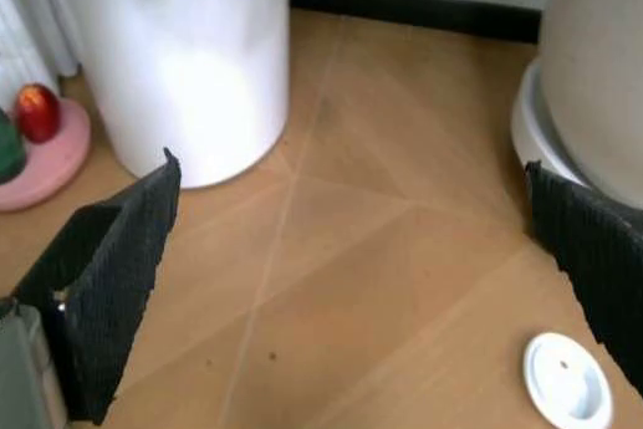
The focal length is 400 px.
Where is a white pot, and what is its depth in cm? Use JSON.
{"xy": [177, 19], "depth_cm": 50.9}
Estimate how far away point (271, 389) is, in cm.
49.5
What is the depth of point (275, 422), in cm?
47.5
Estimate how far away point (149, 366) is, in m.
0.512
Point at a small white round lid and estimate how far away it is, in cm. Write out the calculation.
Location: (566, 382)
Edges: (535, 402), (599, 370)
Apparent size = sqrt((599 - 535)^2 + (402 - 370)^2) = 72 px
True size: about 9.0 cm
Distance = focal length * true size / apparent size = 400 * 9.0 / 72 = 50.0 cm
